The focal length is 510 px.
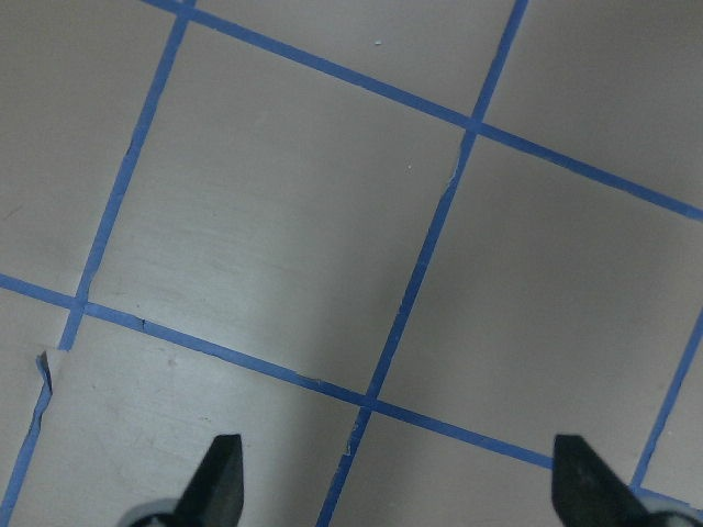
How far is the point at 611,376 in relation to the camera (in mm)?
429

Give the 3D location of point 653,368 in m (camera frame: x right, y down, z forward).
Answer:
(0.253, 0.087, 0.430)

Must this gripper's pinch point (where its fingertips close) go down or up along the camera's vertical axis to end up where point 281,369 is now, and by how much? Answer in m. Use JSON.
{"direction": "down", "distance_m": 0.026}

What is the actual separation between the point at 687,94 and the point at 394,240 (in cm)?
27.1

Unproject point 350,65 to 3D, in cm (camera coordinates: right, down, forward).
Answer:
(-0.3, -15.8, 40.1)

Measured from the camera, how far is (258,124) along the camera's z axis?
39.8 cm

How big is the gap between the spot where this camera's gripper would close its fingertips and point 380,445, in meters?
0.275

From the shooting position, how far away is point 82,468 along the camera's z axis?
405mm

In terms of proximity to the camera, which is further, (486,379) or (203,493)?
(486,379)

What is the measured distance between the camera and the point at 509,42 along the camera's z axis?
40.8 centimetres

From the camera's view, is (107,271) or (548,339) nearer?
(107,271)

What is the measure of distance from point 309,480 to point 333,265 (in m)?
0.178

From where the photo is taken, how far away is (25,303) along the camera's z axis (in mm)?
395

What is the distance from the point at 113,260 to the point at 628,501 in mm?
383

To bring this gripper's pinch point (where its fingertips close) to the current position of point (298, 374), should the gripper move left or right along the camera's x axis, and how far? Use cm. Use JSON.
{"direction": "left", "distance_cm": 5.8}

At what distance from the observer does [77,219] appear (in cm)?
39.4

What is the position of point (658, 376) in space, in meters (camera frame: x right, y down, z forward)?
(0.258, 0.094, 0.431)

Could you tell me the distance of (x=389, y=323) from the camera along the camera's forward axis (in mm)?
414

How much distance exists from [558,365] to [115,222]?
376 mm

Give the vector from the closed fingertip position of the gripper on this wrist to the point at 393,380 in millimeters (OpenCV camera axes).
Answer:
(20, 37, 257)

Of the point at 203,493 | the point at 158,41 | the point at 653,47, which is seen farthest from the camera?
the point at 653,47

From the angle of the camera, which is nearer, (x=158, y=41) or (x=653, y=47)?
(x=158, y=41)

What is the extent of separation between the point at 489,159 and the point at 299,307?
194 millimetres

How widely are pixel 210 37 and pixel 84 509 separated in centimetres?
38.7

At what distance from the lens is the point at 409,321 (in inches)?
16.33

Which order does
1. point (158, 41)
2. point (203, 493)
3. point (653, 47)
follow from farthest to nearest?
point (653, 47) → point (158, 41) → point (203, 493)

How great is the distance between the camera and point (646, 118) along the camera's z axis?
41.8 centimetres
